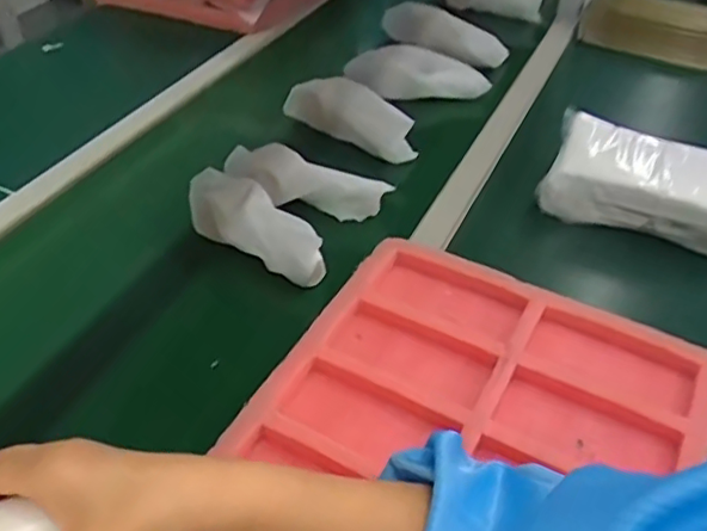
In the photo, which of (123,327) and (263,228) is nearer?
(263,228)

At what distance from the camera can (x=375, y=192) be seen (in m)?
0.768

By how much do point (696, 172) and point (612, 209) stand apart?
12.4cm

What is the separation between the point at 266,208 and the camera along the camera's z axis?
2.314 feet

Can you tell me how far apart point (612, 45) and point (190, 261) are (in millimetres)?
785

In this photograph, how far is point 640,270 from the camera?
31.58 inches

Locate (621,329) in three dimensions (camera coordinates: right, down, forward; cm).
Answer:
(24.4, 5.9, 61.6)

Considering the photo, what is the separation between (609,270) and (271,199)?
1.354 feet

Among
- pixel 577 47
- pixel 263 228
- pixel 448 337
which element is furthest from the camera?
pixel 577 47

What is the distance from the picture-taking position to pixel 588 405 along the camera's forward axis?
56.7 centimetres

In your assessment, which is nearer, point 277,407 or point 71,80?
point 277,407

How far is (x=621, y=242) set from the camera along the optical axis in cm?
78.3

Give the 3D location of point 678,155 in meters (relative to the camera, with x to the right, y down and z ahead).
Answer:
(0.362, -0.122, 0.761)

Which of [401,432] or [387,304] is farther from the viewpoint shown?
[387,304]

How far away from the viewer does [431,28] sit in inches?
43.10

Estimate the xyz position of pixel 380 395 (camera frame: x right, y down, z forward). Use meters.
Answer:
(0.023, 0.110, 0.565)

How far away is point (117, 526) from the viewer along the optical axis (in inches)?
12.96

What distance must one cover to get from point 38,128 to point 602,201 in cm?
108.0

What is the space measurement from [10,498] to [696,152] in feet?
2.417

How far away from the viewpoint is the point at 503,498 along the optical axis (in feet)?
1.309

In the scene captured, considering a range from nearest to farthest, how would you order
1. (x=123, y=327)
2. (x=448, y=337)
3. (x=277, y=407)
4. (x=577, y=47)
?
1. (x=277, y=407)
2. (x=448, y=337)
3. (x=123, y=327)
4. (x=577, y=47)

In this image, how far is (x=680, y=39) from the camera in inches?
40.80

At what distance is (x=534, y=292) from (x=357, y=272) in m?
0.169
